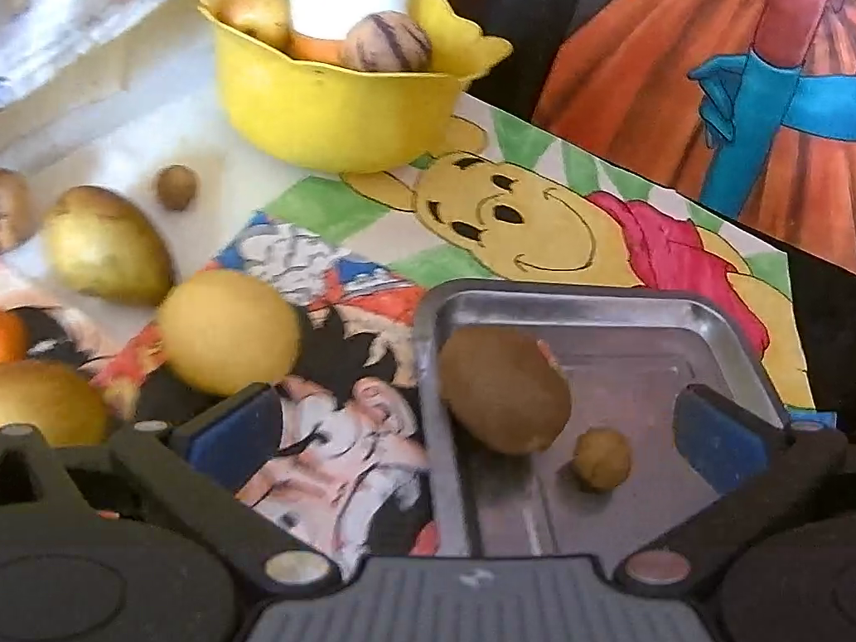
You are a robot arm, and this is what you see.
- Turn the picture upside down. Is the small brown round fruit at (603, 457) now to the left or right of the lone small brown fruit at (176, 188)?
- Left
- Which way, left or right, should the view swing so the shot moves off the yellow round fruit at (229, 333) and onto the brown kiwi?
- Right
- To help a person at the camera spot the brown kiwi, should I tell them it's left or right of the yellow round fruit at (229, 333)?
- Right
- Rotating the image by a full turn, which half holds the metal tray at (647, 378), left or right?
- Right
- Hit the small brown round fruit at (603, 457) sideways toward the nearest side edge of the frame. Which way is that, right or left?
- Right
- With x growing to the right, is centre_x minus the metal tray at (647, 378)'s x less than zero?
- Yes
